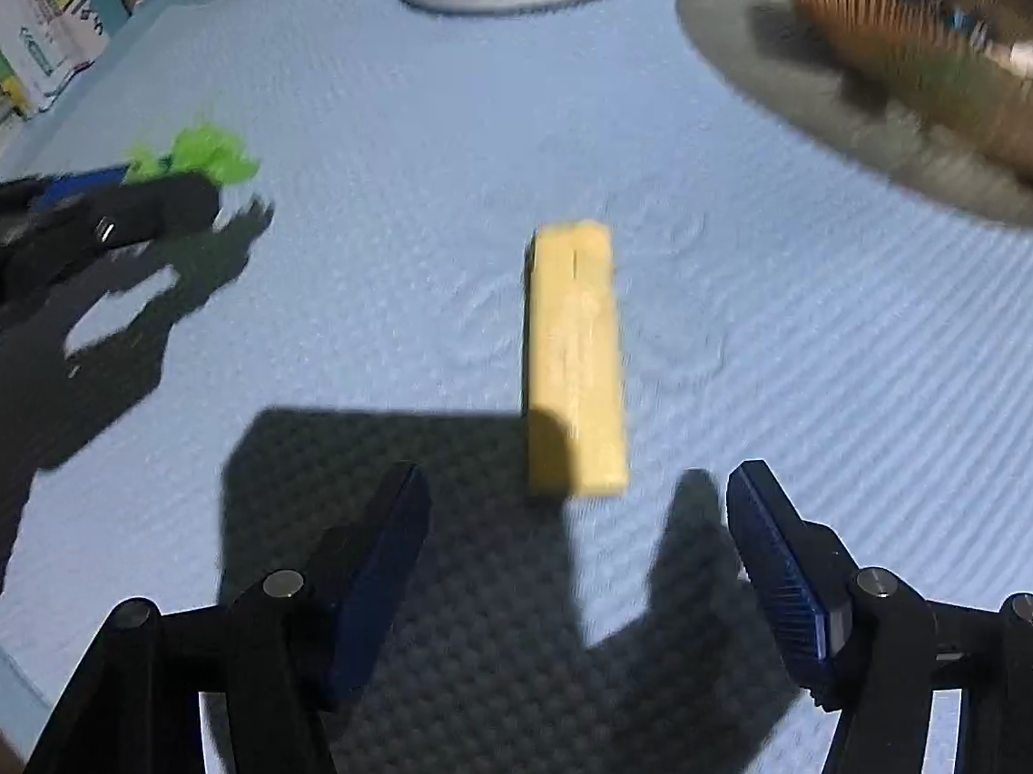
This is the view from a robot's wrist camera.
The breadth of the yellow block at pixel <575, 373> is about 24 millimetres.
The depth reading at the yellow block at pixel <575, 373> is 141 millimetres.
